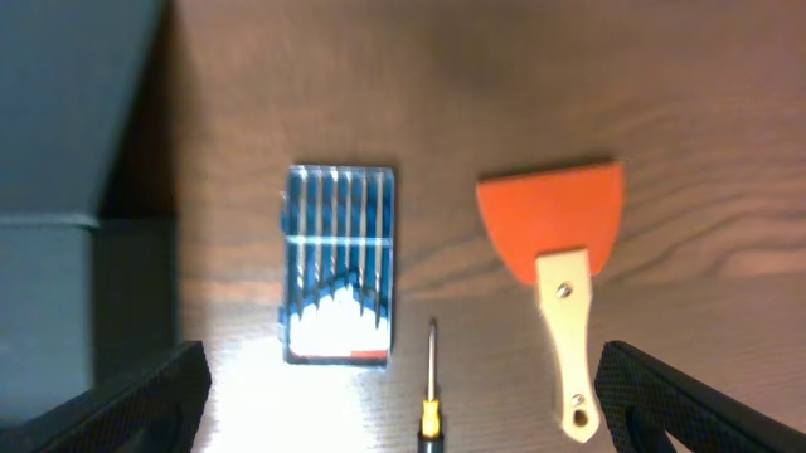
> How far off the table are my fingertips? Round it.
19 cm
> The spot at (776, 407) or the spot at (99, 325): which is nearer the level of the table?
the spot at (776, 407)
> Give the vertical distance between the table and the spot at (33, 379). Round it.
8 cm
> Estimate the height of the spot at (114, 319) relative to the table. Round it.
6 cm
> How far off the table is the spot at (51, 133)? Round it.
6 cm
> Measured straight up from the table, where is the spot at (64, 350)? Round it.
8 cm
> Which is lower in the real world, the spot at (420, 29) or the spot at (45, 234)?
the spot at (420, 29)
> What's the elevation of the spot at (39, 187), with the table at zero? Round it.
8 cm
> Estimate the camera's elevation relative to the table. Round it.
28 cm
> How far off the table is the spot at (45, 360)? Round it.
8 cm
